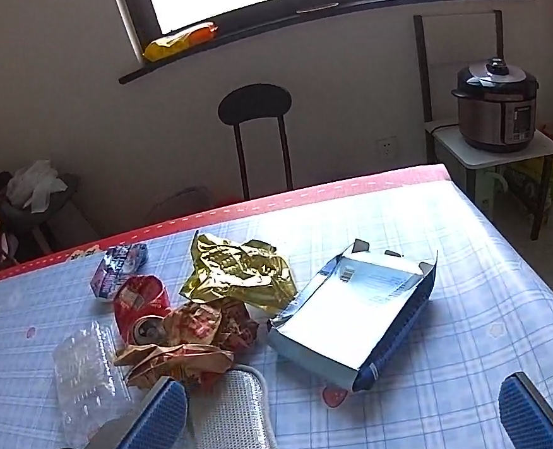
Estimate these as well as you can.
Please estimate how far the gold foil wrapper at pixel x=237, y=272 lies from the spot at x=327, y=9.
Straight line: 107.5 centimeters.

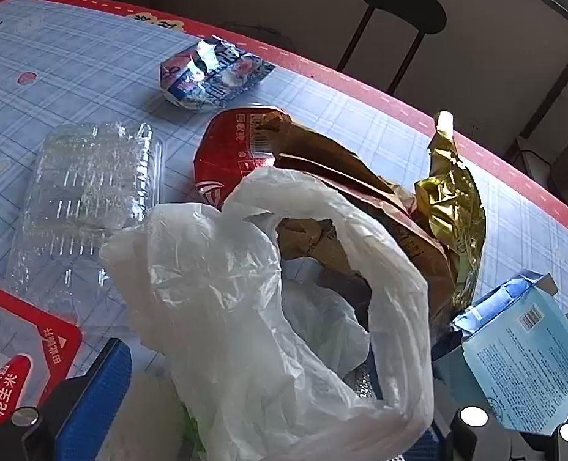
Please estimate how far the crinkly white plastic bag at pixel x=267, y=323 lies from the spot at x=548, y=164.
Straight line: 139.6 centimeters.

